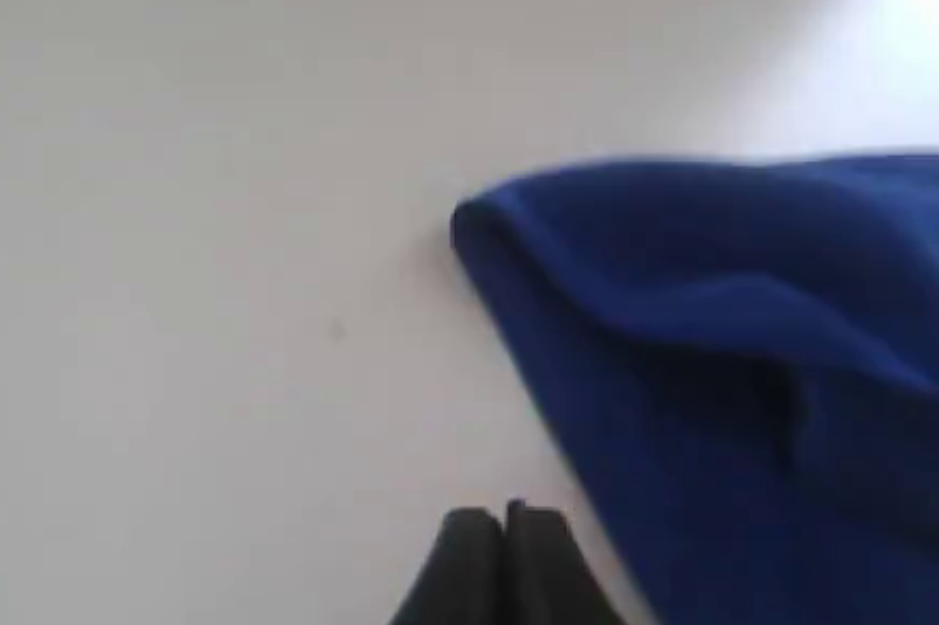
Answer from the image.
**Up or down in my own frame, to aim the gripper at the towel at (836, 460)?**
It's down in the gripper's frame.

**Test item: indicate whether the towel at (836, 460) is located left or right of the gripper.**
Confirmed: right.

